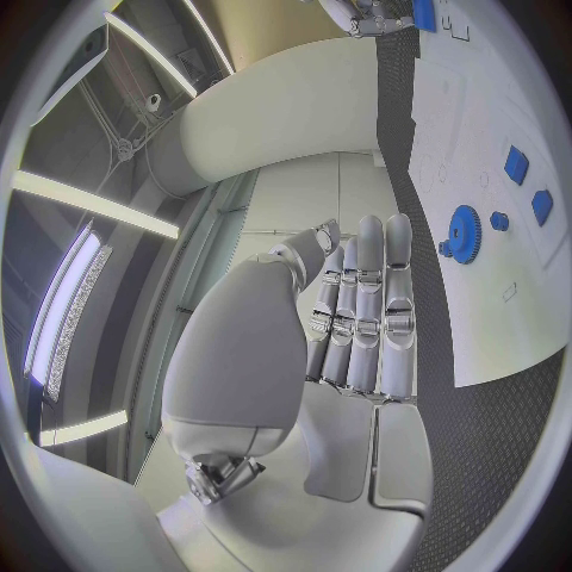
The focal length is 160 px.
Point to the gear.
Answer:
(462, 227)

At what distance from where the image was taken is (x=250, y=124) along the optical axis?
0.929 metres

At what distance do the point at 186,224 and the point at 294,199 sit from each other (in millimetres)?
1157

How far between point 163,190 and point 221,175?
2.688ft

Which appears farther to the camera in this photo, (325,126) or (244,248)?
(244,248)

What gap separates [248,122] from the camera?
91.4cm

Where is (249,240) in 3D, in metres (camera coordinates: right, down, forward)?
(-0.333, -0.314, 1.306)

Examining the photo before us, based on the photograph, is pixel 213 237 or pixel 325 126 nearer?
pixel 325 126

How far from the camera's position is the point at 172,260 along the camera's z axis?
4.757 ft

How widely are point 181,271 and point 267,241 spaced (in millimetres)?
1047

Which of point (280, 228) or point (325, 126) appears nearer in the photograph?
point (325, 126)

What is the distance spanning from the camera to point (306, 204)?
50.28 inches

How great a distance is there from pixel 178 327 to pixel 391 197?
2.313m

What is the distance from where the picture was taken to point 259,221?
1347mm

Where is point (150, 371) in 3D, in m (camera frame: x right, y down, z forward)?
(-1.480, 0.723, 1.255)

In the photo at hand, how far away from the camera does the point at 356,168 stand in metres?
1.212

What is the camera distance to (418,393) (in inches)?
9.62

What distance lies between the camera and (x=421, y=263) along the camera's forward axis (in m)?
0.285
